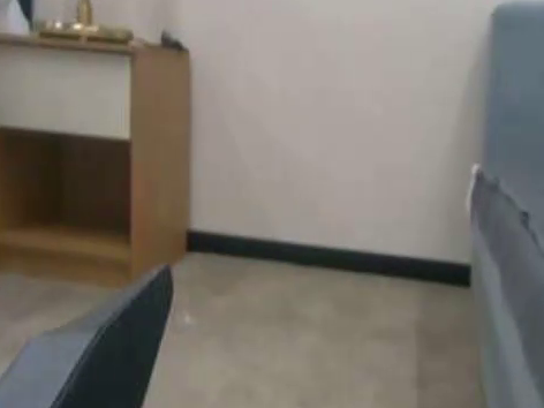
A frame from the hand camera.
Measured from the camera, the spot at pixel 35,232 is 1.55m away.
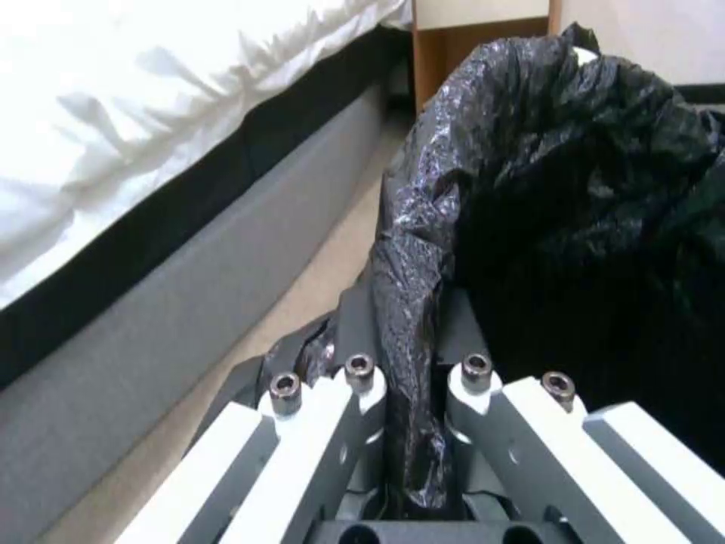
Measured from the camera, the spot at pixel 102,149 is 0.42m away.
